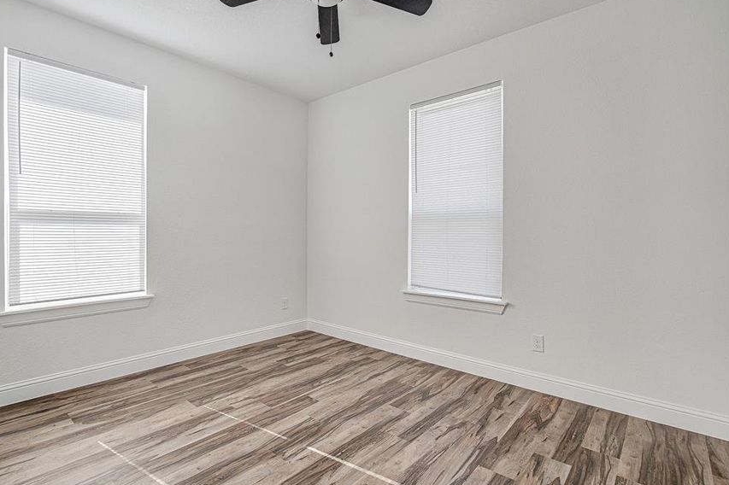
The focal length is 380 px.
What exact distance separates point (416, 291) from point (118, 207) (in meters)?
2.55

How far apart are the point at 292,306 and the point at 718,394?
3.50 metres

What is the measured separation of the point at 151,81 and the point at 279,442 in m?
2.93

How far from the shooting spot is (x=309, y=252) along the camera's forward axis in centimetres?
443

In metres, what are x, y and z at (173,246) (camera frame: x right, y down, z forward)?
(-1.65, 0.03, 3.25)

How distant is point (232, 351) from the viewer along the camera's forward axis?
3.61 metres

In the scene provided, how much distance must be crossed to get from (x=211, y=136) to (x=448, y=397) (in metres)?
3.00

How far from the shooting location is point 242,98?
375 centimetres

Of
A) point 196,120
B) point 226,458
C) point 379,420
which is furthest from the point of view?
point 196,120

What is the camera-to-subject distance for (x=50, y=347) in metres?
2.59

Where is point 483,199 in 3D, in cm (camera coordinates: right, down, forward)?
(96, -35, 310)

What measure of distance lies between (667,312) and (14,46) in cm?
444

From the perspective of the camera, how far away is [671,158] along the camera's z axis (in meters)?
2.31

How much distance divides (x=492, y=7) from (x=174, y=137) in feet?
8.75

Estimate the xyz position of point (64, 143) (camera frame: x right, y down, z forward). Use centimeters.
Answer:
(-212, -70, 266)

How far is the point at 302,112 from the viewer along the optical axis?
4362 millimetres

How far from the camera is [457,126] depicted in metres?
3.24

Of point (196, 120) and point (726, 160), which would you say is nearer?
point (726, 160)

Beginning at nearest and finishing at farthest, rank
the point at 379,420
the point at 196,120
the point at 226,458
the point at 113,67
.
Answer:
1. the point at 226,458
2. the point at 379,420
3. the point at 113,67
4. the point at 196,120

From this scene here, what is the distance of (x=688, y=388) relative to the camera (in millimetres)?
2272

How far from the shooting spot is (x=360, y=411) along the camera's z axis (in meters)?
2.44

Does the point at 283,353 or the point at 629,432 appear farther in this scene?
the point at 283,353

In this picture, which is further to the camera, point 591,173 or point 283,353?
point 283,353
